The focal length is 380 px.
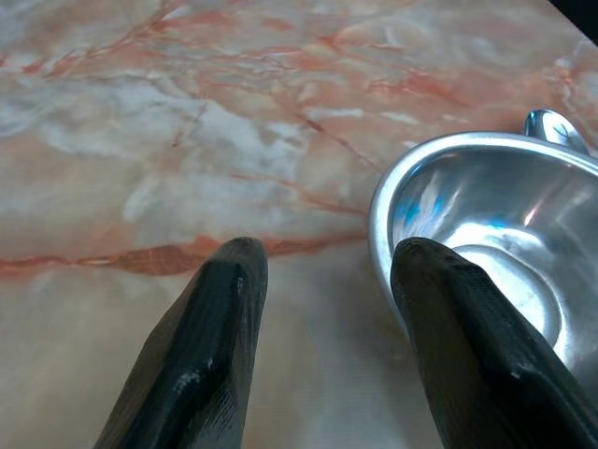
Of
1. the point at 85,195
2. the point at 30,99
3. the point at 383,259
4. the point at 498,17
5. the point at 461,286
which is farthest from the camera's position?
the point at 498,17

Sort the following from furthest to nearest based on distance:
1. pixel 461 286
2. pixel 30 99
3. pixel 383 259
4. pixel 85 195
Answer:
pixel 30 99 > pixel 85 195 > pixel 383 259 > pixel 461 286

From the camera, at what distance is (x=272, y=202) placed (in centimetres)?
19.5

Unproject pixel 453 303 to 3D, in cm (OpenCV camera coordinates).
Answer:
(2.6, 1.3, 6.8)

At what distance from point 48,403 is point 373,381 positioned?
118mm

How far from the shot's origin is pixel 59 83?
0.247 meters

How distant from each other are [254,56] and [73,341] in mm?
223

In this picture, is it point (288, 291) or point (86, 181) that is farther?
point (86, 181)

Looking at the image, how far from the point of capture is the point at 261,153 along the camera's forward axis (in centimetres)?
21.6

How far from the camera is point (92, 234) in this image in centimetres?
17.8

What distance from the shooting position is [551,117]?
218mm

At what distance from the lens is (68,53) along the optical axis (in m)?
0.268

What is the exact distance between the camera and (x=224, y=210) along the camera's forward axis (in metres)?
0.190

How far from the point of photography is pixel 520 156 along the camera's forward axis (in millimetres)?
158

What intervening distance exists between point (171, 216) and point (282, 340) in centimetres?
8.4

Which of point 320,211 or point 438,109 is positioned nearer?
point 320,211

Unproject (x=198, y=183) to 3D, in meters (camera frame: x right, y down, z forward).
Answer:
(-0.057, -0.025, 0.200)

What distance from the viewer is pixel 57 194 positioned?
0.629ft

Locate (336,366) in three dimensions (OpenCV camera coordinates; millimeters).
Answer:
(12, 52, 146)

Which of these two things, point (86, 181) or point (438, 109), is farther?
point (438, 109)

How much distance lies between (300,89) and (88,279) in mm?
175

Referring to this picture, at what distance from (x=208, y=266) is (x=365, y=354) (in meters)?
0.094

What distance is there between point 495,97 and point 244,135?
7.03 inches
